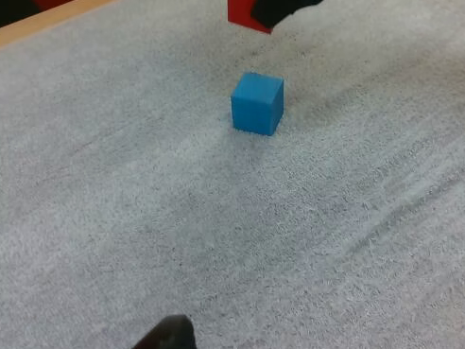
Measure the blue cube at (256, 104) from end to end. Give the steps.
Actual span ≈ 5.5 cm
Opposite edges: (251, 132), (263, 74)
Span in pixels = √((263 - 251)² + (132 - 74)²) = 59 px
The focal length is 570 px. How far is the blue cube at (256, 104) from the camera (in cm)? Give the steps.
Distance = focal length × actual span / span in pixels = 570 × 5.5 / 59 = 53.1 cm
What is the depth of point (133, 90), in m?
0.586
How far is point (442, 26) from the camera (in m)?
0.685
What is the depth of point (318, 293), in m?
0.430
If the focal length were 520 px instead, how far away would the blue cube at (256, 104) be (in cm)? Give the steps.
Distance = focal length × actual span / span in pixels = 520 × 5.5 / 59 = 48.5 cm
